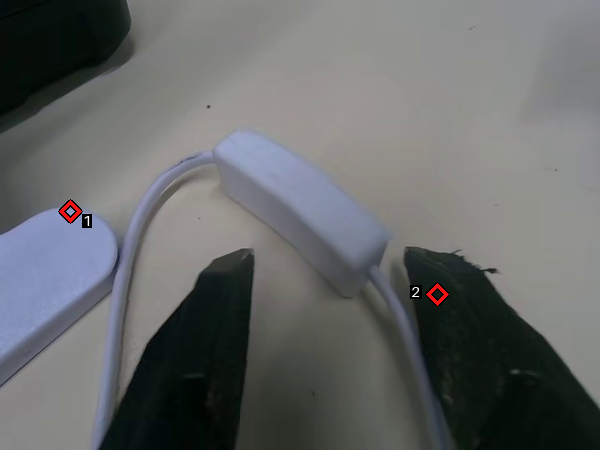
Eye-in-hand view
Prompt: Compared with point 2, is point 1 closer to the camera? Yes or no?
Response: no

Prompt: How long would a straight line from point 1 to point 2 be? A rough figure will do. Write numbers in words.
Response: one hundred four millimetres

